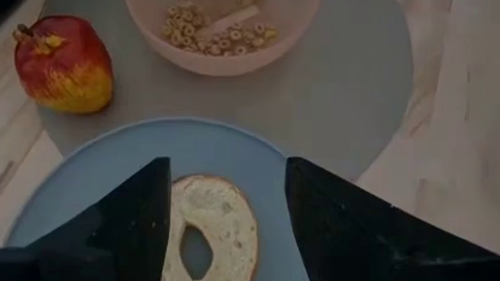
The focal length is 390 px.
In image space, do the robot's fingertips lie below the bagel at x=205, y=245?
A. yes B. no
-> B
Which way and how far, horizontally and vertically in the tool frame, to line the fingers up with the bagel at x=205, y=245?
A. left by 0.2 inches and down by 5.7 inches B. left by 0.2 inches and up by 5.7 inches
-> A
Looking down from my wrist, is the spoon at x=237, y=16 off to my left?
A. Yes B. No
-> B
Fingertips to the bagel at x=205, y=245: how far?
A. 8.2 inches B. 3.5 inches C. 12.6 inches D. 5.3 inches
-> A
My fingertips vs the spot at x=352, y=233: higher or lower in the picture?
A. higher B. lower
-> A
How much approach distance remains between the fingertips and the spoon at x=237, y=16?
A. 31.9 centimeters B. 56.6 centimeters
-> A
